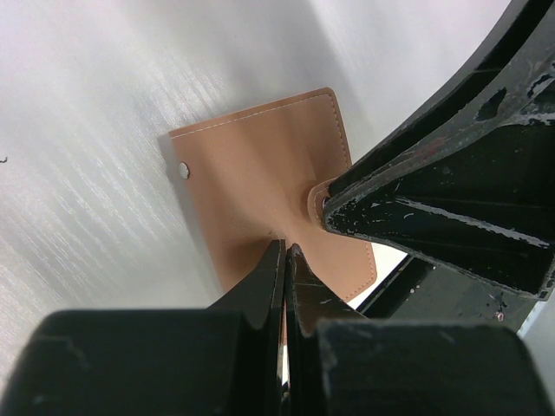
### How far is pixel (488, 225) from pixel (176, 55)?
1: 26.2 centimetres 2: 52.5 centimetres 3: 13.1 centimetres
3

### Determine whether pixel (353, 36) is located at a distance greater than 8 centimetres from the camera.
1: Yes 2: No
1

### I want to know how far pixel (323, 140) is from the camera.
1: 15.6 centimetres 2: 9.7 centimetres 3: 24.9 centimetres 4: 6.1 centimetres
1

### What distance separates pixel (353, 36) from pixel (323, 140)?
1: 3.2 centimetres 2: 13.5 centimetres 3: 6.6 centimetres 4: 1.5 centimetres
3

